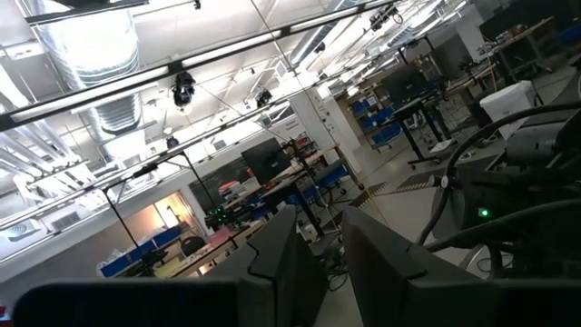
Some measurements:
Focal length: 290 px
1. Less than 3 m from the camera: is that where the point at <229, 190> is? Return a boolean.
false
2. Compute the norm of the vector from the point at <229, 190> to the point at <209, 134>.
About 1.09 m.
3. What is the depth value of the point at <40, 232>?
Somewhere near 4.09 m.
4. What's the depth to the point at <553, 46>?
Roughly 4.50 m from the viewpoint.
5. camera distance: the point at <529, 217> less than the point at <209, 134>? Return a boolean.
true
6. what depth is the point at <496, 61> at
4.46 m from the camera.
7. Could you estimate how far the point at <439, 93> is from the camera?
Its depth is about 4.30 m.
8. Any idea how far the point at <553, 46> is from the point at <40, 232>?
Around 8.09 m, point to point.
